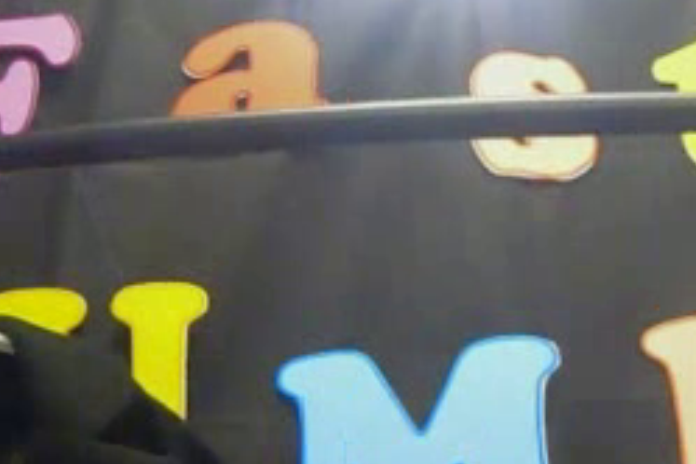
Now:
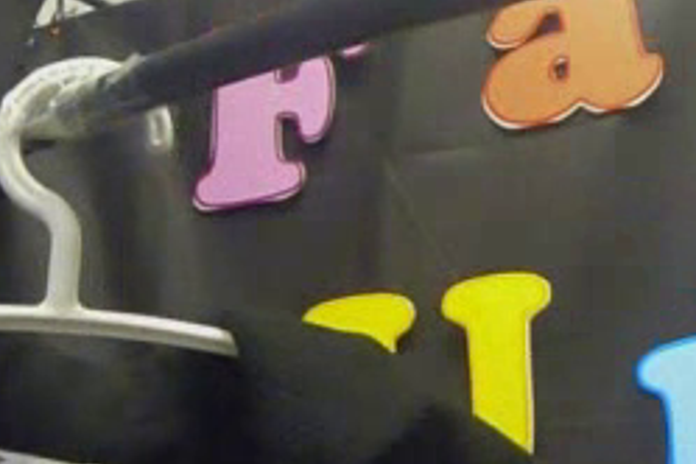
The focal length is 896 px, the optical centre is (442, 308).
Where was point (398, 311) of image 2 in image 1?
[71, 306]
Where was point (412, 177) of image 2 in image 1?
[97, 186]
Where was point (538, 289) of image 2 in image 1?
[197, 298]
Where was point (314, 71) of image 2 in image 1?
[22, 75]
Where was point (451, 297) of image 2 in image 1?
[120, 298]
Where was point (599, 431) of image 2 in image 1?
[243, 427]
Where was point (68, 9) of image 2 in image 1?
out of view
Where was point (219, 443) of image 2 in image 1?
out of view
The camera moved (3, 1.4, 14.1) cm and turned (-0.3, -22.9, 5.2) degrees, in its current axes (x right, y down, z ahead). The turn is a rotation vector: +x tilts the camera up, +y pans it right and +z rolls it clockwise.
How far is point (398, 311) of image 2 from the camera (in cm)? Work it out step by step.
In image 1: (71, 306)
Lens distortion: too large to triangulate
Depth by eye ≈ 104.0 cm
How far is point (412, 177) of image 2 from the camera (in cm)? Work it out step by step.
In image 1: (97, 186)
Lens distortion: too large to triangulate
Depth by eye ≈ 109.9 cm
